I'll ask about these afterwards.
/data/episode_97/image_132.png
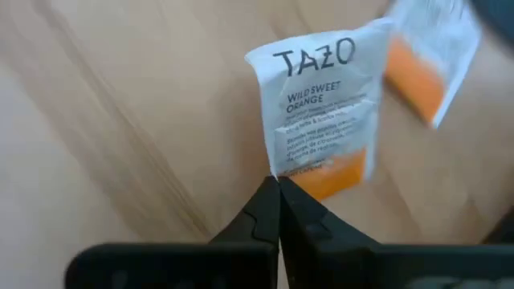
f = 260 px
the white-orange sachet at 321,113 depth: 10.0 cm
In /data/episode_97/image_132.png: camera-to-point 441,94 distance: 15.0 cm
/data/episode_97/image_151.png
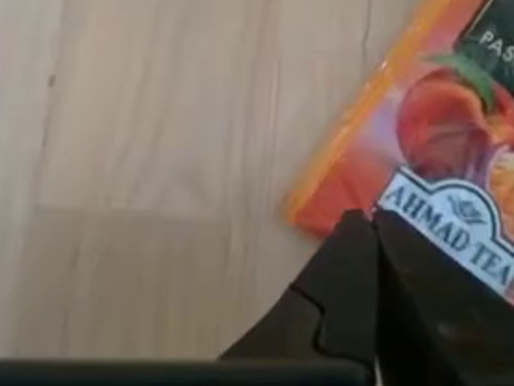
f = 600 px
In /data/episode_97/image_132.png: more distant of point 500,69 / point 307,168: point 500,69
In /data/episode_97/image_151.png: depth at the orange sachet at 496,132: 12.8 cm
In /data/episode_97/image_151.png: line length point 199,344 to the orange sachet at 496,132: 7.7 cm
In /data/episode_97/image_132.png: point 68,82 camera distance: 9.4 cm
